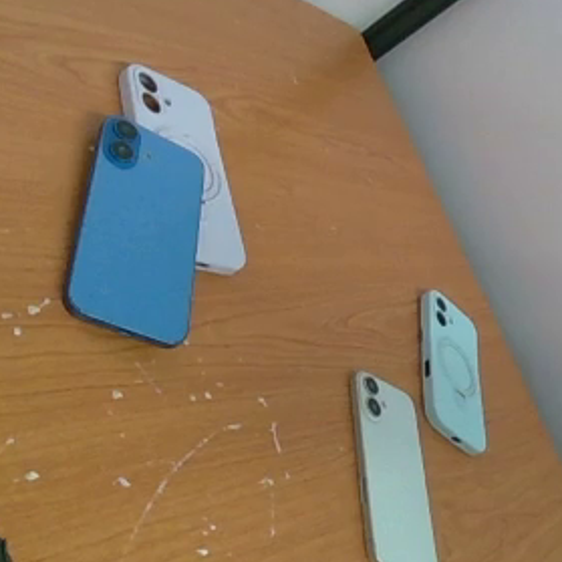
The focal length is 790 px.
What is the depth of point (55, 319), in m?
0.396
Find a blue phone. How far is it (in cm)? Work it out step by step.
Location: (131, 266)
Edge pixels: (84, 219), (196, 243)
Apparent size = sqrt((196 - 84)^2 + (243 - 219)^2) = 115 px
True size ≈ 6.8 cm
Depth = focal length * true size / apparent size = 790 * 6.8 / 115 = 46.7 cm
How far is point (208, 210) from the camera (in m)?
0.522
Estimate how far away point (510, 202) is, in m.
0.906
